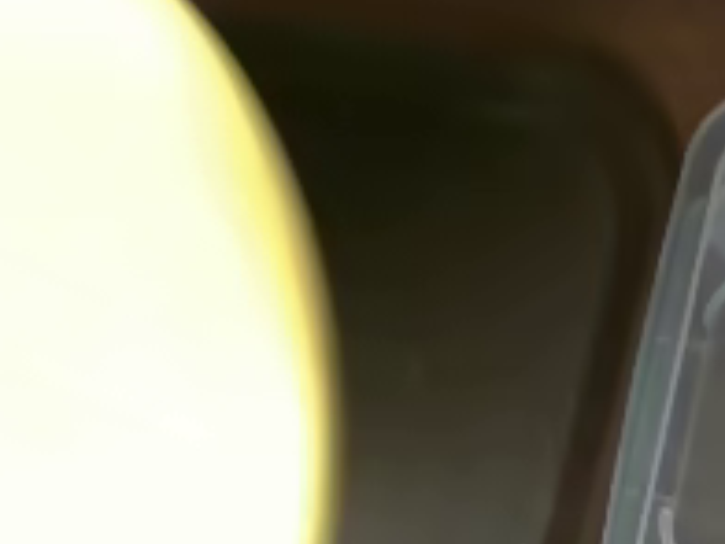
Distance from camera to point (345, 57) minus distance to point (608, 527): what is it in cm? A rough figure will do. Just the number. 5
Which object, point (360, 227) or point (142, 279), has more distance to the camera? point (360, 227)
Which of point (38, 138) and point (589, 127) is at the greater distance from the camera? point (589, 127)
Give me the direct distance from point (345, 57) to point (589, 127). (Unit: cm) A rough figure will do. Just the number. 8
